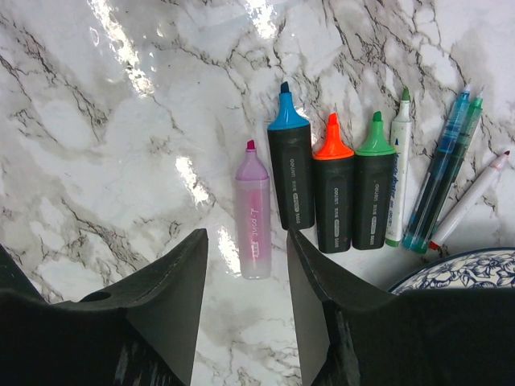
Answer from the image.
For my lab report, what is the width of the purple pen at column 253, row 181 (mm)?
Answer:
24
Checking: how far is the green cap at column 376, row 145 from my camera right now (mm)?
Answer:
202
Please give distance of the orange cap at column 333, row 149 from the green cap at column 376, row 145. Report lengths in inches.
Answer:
1.1
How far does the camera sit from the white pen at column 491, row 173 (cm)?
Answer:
22.0
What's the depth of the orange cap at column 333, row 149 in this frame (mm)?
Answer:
201
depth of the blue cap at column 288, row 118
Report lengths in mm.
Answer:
193
